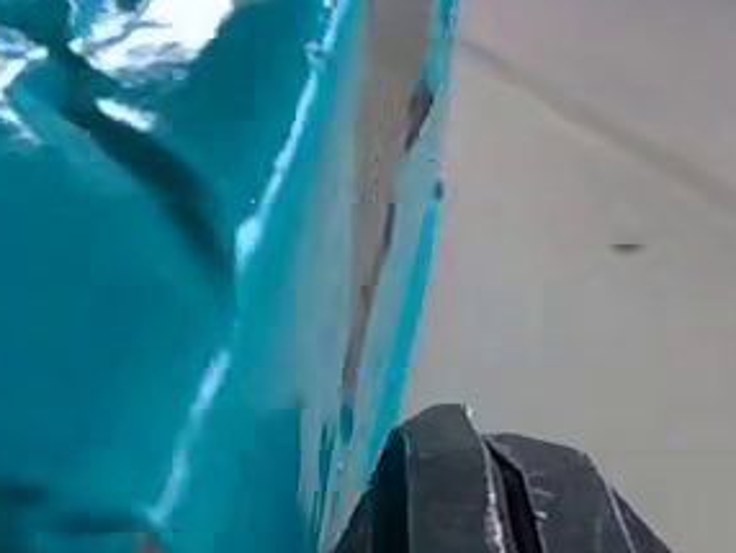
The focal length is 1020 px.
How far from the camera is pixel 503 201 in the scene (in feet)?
0.54

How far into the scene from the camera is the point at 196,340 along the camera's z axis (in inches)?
2.31

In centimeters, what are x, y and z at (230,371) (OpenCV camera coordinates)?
(-0.8, 0.6, 5.9)

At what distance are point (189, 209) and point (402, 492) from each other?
2.8 centimetres

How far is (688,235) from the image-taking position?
0.530ft

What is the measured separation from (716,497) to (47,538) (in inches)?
3.58

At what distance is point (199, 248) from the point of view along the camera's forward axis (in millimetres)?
62

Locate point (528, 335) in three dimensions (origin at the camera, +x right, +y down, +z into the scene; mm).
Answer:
(23, 8, 143)

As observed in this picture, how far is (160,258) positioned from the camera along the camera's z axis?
0.201ft

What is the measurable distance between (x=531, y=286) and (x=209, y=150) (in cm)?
9.3

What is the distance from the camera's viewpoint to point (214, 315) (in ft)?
0.20

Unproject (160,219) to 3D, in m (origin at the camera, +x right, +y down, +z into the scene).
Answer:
(-0.012, -0.003, 0.063)

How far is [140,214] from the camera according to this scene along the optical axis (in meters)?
0.06

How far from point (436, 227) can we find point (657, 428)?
4.8 centimetres

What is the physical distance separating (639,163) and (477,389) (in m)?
0.06

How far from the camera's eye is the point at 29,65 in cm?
7.2

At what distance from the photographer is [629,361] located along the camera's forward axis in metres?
0.14
